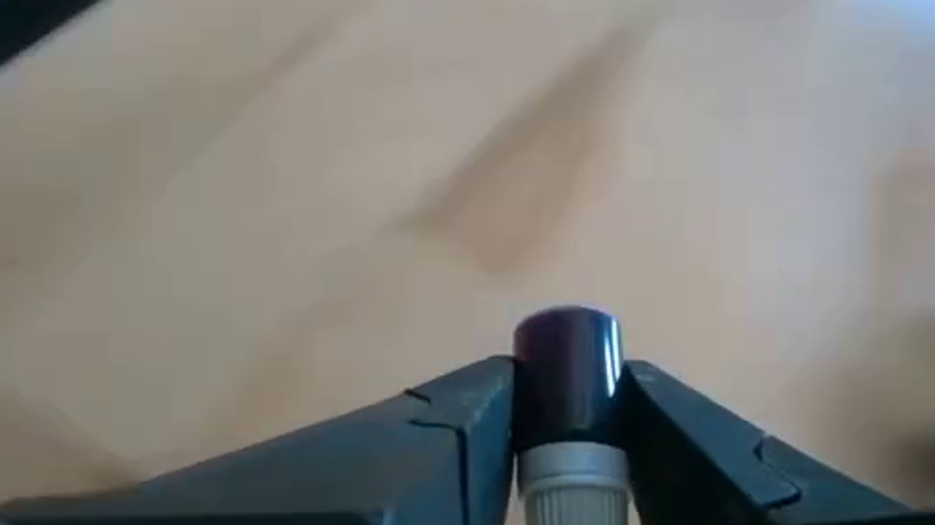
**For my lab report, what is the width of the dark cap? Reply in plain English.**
Something like 1.6 centimeters.

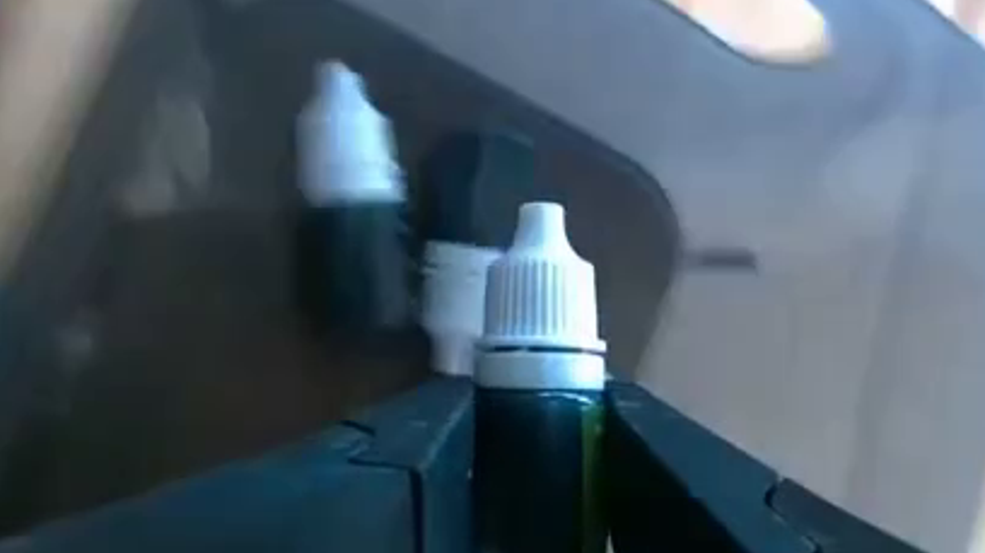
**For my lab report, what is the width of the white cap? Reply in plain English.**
Something like 1.4 centimeters.

